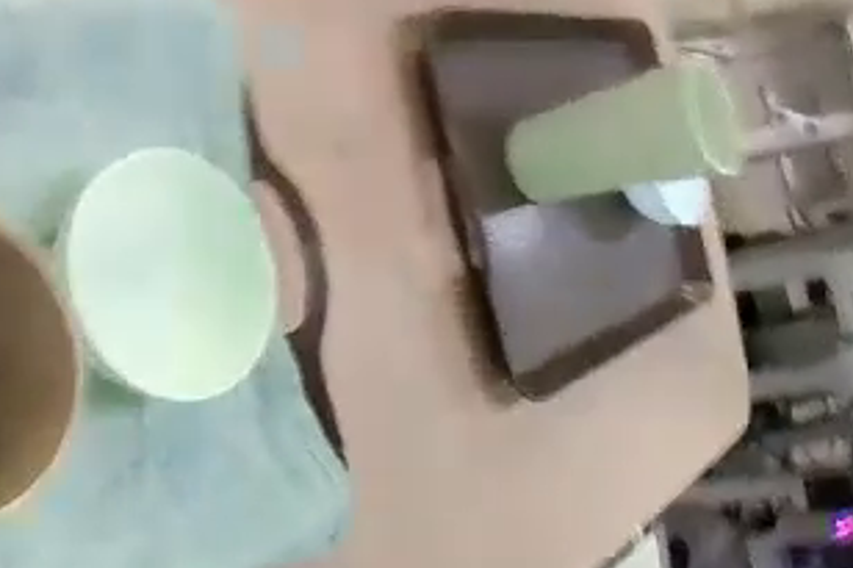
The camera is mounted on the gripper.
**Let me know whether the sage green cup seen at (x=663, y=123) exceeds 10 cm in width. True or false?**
False.

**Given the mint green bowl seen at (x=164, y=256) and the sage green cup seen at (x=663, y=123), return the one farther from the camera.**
The sage green cup.

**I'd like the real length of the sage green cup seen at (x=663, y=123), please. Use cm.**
Roughly 17.4 cm.

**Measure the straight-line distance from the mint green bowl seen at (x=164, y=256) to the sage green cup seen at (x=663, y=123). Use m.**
Roughly 0.370 m.

